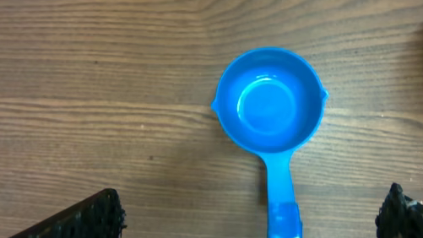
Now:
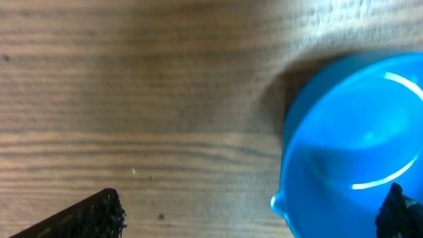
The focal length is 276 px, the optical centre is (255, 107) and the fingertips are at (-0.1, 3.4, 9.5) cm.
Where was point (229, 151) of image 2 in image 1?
[197, 116]
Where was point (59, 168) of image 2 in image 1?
[99, 122]
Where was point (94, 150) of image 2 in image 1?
[124, 112]
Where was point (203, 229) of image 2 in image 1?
[175, 167]
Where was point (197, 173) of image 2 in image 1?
[178, 129]
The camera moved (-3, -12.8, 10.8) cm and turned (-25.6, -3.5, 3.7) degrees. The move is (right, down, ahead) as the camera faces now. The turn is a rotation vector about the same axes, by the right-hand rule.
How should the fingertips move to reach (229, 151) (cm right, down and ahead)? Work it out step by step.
Match in image 1: (197, 116)
Lens distortion: small
Corrected for the turn = (197, 116) rotated by (25.6, 3.5, -3.7) degrees = (207, -10)
Parallax in y = -10 - 151 = -161 px
Pixels from centre = -10 - 107 = -117 px
Depth = (focal length · move down - pixels from centre · move ahead) / parallax = (276 · (-12.8) - (-117) · 10.8) / (-161) = (-3532.8 - (-1263.6)) / (-161) = -2269.2 / (-161) = 14.1 cm
Right of the camera = (x - centre x) · depth / focal length = (229 - 255) · 14.1 / 276 = -1.3 cm
Down from the camera = (y - centre y) · depth / focal length = (151 - 107) · 14.1 / 276 = 2.2 cm
From the fingertips = (right, down, depth) - fingertips = (-1.3, 2.2, 14.1) - (-0.1, 3.4, 9.5) = (-1.2, -1.2, 4.6) cm
Between the fingers? no
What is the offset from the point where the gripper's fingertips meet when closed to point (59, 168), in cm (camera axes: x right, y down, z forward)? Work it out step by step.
Match in image 1: (99, 122)
Lens distortion: small
Corrected for the turn = (99, 122) rotated by (25.6, 3.5, -3.7) degrees = (108, 5)
Parallax in y = 5 - 168 = -163 px
Pixels from centre = 5 - 107 = -102 px
Depth = (focal length · move down - pixels from centre · move ahead) / parallax = (276 · (-12.8) - (-102) · 10.8) / (-163) = (-3532.8 - (-1101.6)) / (-163) = -2431.2 / (-163) = 14.9 cm
Right of the camera ≈ -10.8 cm
Down from the camera ≈ 3.3 cm
From the fingertips = (right, down, depth) - fingertips = (-10.8, 3.3, 14.9) - (-0.1, 3.4, 9.5) = (-10.7, -0.1, 5.4) cm
Between the fingers? no
